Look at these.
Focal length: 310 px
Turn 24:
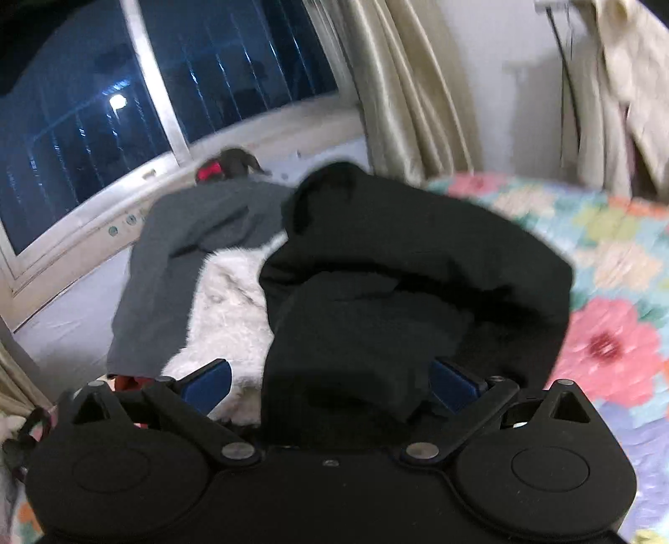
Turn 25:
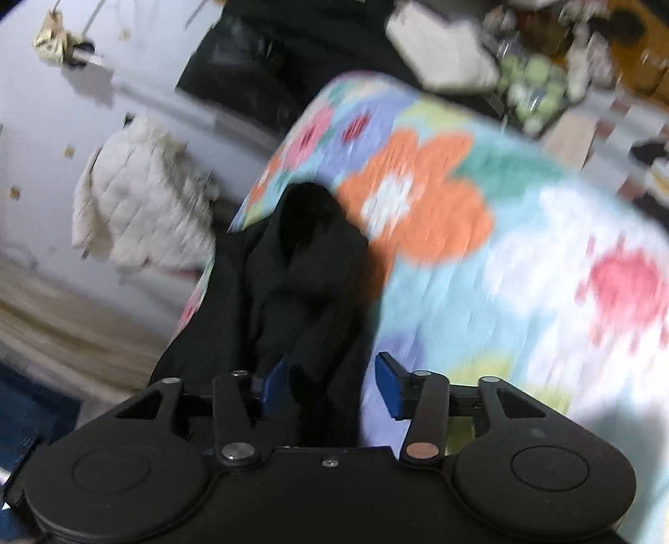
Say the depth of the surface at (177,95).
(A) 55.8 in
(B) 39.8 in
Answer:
(B) 39.8 in
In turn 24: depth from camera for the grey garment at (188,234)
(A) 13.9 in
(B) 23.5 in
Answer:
(A) 13.9 in
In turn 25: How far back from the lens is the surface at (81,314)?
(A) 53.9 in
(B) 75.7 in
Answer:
(A) 53.9 in
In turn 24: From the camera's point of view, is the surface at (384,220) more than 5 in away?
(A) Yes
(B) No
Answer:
(A) Yes
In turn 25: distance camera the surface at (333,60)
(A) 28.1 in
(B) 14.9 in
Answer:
(A) 28.1 in
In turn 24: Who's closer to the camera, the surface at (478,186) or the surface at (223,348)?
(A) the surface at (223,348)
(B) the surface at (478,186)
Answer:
(A) the surface at (223,348)
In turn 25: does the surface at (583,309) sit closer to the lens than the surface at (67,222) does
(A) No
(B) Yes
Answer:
(B) Yes
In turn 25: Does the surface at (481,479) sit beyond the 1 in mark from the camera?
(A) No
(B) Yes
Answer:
(B) Yes
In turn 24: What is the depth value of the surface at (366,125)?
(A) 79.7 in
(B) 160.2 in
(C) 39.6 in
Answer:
(C) 39.6 in
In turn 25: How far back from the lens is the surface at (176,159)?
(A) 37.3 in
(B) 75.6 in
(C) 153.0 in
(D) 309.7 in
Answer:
(A) 37.3 in
